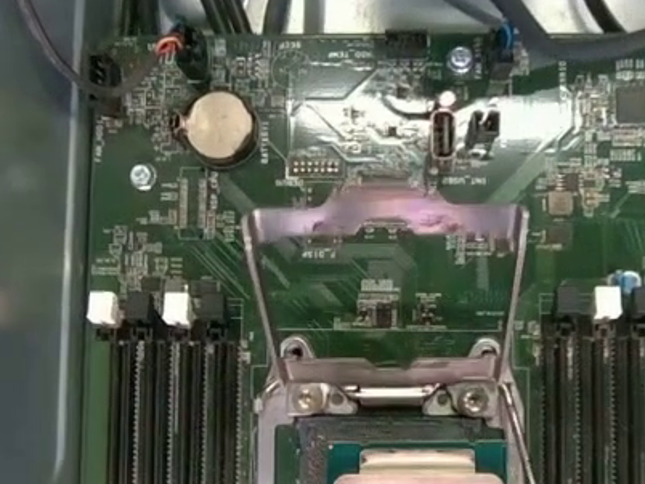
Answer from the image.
Give the 3D distance separating point 74,202 and point 546,63. In cm, please.

Close to 14.5 cm.

From where this photo was taken, how far away is point 644,26? In cm, please.

19.9 cm, roughly.

the camera and point 462,181 more than 9.5 cm apart? Reply YES or NO.

YES

Could you work out the distance between point 462,181 and point 536,161? In cm, please.

About 2.3 cm, straight-line.

What is the true 3D distance from point 644,26 to point 265,194? In cm, please.

About 13.2 cm apart.

